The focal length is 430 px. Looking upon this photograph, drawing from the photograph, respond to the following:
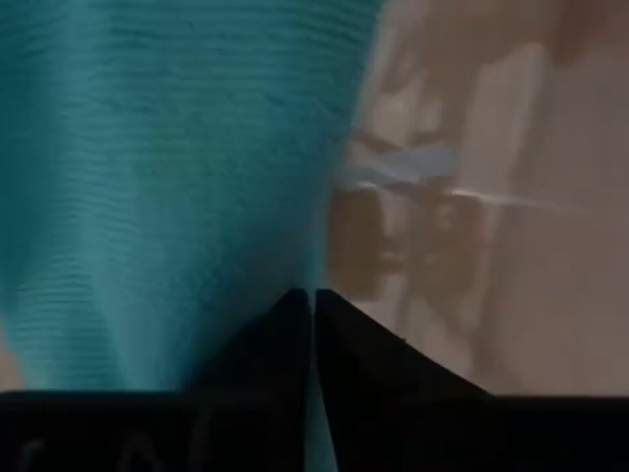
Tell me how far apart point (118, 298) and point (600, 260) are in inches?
5.42

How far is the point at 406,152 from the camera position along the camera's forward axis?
0.390ft

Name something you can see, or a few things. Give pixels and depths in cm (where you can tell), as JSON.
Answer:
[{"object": "blue towel", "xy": [283, 283]}, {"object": "blue cloth", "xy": [147, 171], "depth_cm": 10.4}]

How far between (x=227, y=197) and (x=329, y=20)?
5.0cm

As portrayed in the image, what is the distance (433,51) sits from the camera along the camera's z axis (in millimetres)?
114

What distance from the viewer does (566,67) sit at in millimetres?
117

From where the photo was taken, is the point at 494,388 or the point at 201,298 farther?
the point at 494,388

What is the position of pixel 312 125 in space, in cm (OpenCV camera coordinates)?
(-0.1, -2.9, 11.0)

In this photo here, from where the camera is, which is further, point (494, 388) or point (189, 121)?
point (494, 388)

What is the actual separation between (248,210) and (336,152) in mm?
29

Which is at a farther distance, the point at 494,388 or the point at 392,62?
the point at 494,388

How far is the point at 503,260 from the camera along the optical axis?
0.127m

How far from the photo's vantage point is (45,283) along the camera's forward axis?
113 mm

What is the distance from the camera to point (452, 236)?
124 millimetres

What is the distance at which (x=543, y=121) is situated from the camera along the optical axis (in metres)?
0.120

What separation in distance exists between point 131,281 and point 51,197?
0.031 m

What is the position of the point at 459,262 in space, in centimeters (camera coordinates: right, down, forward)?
(4.2, 0.8, 12.6)

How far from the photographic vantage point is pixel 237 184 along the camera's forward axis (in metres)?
0.107
